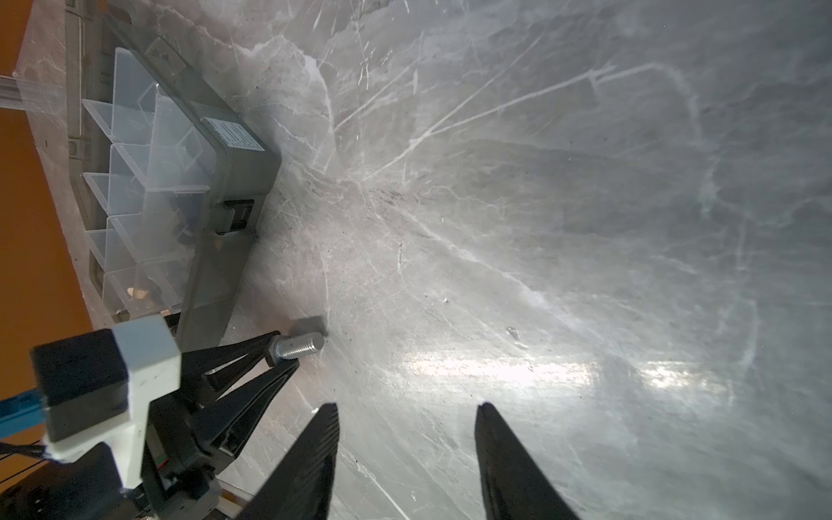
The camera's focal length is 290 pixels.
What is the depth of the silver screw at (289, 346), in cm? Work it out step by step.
Real size ≈ 4.6 cm
Edges: (269, 349), (324, 343)
Size in pixels = √((324 - 269)² + (349 - 343)²) = 55 px
Distance = focal length · real size / size in pixels = 290 · 4.6 / 55 = 24.3 cm
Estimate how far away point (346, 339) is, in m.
0.229
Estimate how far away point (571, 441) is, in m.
0.157
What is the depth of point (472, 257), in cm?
16.6
